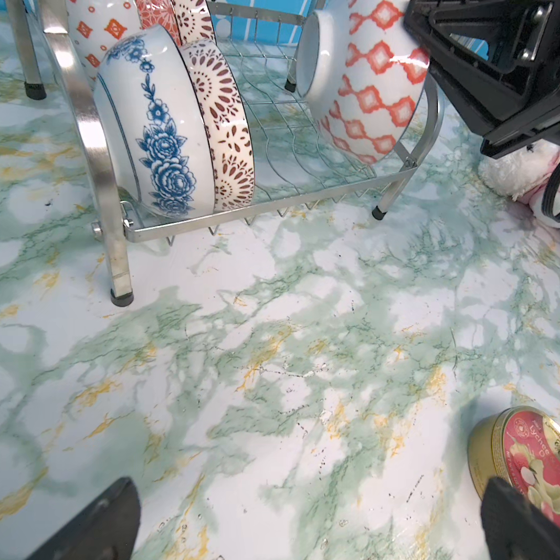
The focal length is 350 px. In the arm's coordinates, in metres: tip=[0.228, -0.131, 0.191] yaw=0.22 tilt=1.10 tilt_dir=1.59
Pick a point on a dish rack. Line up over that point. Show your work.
Dish rack: at (306, 173)
Going straight down, the gripper lands at: (205, 528)
Error right in the picture ~ 0.071 m
Error up in the picture ~ 0.359 m
Picture right, in the arm's axes = (cos(yaw), sin(yaw)) = (cos(0.22), sin(0.22)) = (0.976, 0.218)
Picture up, in the arm's axes = (-sin(yaw), cos(yaw)) = (-0.218, 0.976)
Move = error right * picture right + error up * picture up = 0.071 * (0.976, 0.218) + 0.359 * (-0.218, 0.976) = (-0.009, 0.366) m
Target = tip + move = (0.228, -0.131) + (-0.009, 0.366) = (0.219, 0.235) m
Distance to move = sqrt((-0.009)**2 + 0.366**2) = 0.366 m
Lined up already (within 0.02 m)? 0.366 >= 0.02, so no
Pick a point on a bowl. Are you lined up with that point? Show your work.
Bowl: at (152, 121)
Going straight down, the gripper lands at: (205, 528)
Error right in the picture ~ -0.077 m
Error up in the picture ~ 0.178 m
Picture right, in the arm's axes = (cos(yaw), sin(yaw)) = (cos(0.22), sin(0.22)) = (0.976, 0.218)
Picture up, in the arm's axes = (-sin(yaw), cos(yaw)) = (-0.218, 0.976)
Move = error right * picture right + error up * picture up = -0.077 * (0.976, 0.218) + 0.178 * (-0.218, 0.976) = (-0.114, 0.157) m
Target = tip + move = (0.228, -0.131) + (-0.114, 0.157) = (0.114, 0.026) m
Distance to move = sqrt((-0.114)**2 + 0.157**2) = 0.194 m
Lined up (within 0.02 m)? 0.194 >= 0.02, so no
